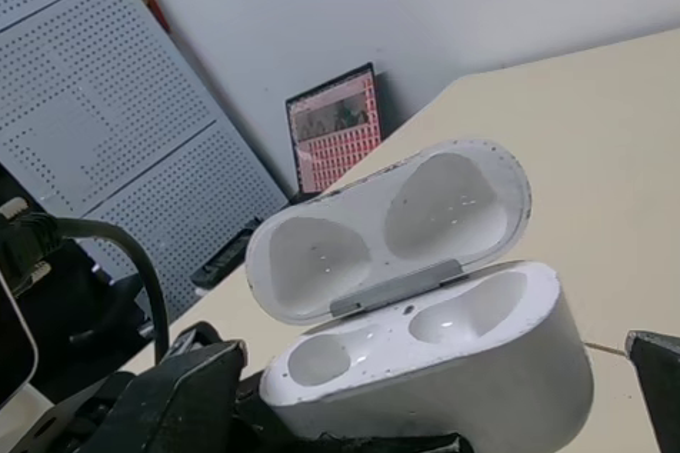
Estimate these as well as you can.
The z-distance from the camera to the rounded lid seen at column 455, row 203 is 9.8 cm.
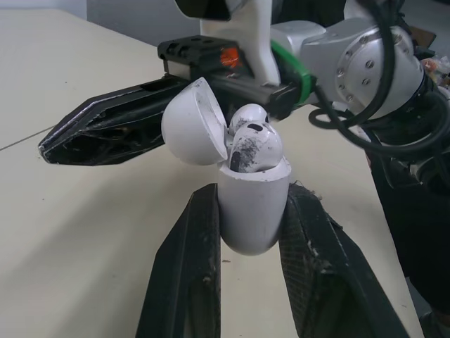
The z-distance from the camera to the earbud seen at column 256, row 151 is 7.2 cm.
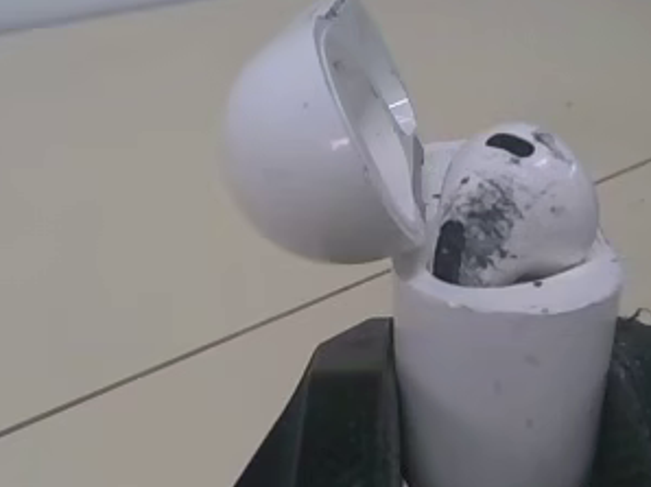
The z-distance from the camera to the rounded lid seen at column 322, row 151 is 6.6 cm.
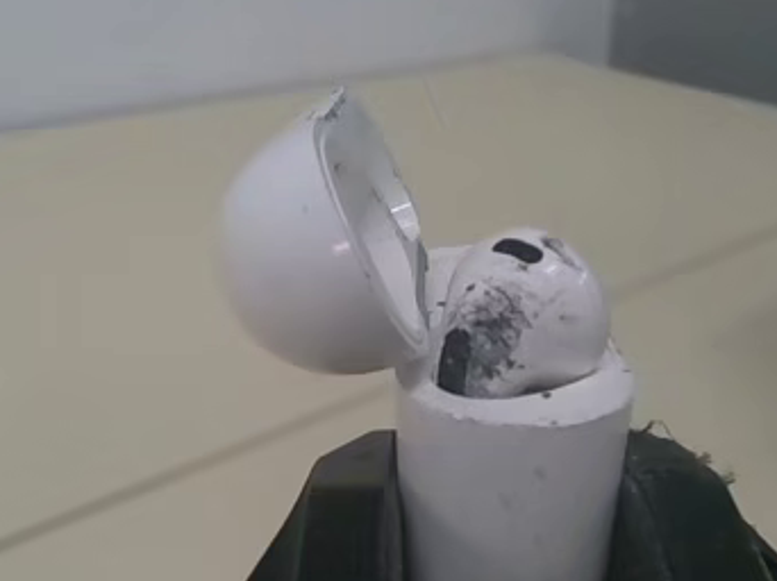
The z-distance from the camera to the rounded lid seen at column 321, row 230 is 6.6 cm.
